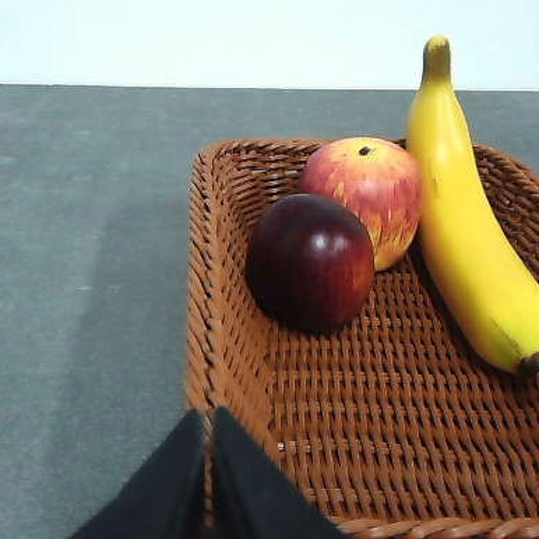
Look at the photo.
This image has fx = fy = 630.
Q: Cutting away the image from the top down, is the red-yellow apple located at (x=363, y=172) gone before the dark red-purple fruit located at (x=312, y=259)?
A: Yes
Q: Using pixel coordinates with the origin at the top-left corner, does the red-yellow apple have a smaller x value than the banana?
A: Yes
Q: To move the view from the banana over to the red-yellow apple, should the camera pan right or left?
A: Left
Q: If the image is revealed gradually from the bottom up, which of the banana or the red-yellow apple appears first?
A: The banana
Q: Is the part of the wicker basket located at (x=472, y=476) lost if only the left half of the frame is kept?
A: Yes
